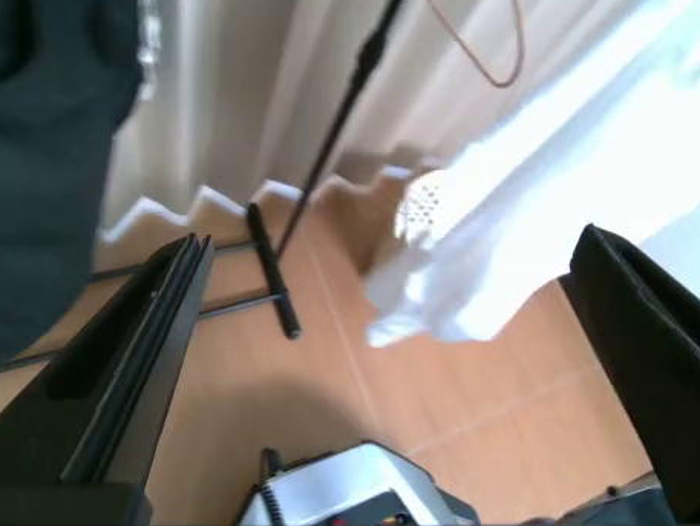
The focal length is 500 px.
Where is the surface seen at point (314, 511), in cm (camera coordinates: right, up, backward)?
(-7.0, -48.7, -97.1)

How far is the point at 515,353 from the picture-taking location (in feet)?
5.124

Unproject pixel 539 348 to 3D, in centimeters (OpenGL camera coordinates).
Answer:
(60.8, -27.6, -159.5)

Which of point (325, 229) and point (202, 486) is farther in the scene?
point (325, 229)

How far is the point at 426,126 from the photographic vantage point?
1436 mm

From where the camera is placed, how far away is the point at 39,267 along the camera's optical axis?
0.482 metres

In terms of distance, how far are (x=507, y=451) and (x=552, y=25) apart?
1109 mm

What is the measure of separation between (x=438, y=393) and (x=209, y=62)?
3.376 ft

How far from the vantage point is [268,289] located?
1382 mm

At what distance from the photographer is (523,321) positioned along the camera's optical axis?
5.329 feet

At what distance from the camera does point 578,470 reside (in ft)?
4.771

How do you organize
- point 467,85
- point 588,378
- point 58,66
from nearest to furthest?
point 58,66, point 467,85, point 588,378

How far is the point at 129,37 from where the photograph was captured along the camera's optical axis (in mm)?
466

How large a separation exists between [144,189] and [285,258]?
0.416m

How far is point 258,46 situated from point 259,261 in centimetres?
63.3

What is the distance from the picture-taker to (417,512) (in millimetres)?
1015

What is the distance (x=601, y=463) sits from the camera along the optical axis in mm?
1487

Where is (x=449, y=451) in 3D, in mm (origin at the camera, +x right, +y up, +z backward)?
(271, -517, -1359)

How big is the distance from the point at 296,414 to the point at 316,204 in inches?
25.09

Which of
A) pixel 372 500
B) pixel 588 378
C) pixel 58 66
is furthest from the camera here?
pixel 588 378

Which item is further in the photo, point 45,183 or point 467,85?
point 467,85

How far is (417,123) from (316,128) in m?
0.309
